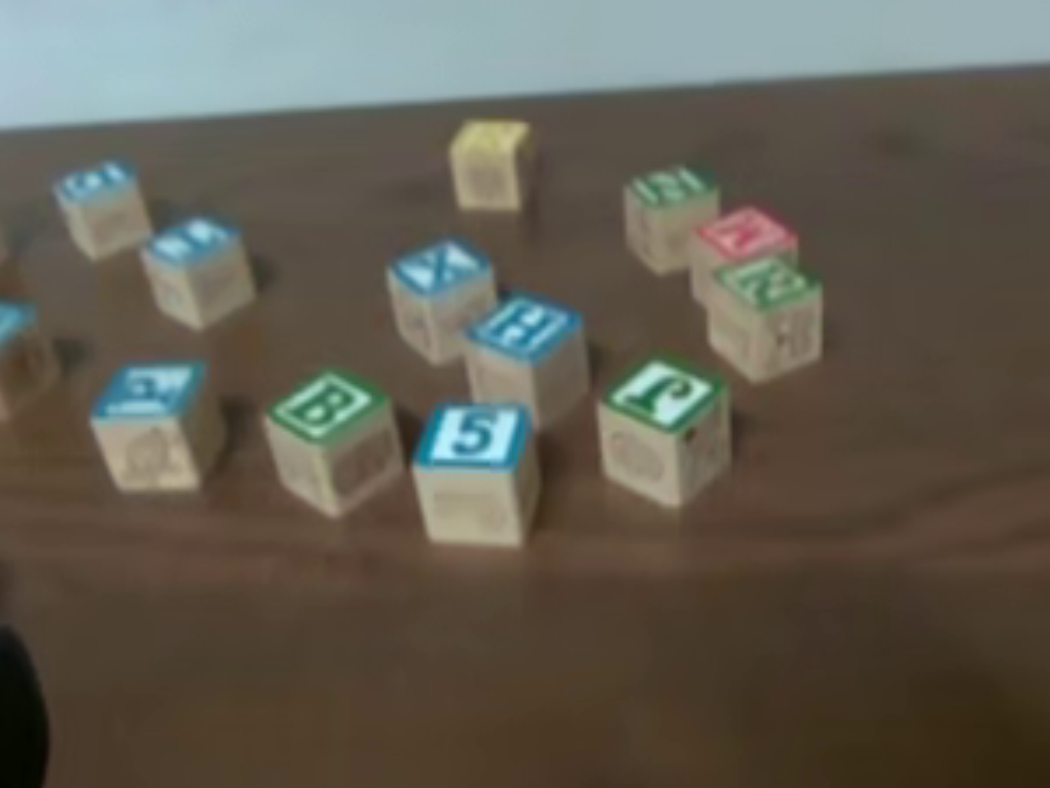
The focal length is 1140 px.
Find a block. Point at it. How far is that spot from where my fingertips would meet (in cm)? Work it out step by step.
Where the fingertips would meet: pixel (588, 717), depth ≈ 9.5 cm
Block: pixel (334, 432), depth ≈ 34.2 cm
Ahead = object depth - fingertip depth = 34.2 - 9.5 = 24.7 cm
Right of the fingertips ≈ -7.7 cm
Down from the fingertips ≈ 0.5 cm
Total distance = √(ahead² + right² + down²) = √(24.7² + (-7.7)² + 0.5²) = 25.9 cm
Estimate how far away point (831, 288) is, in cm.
43.7
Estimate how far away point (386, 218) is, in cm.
51.3
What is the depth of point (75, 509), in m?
0.368
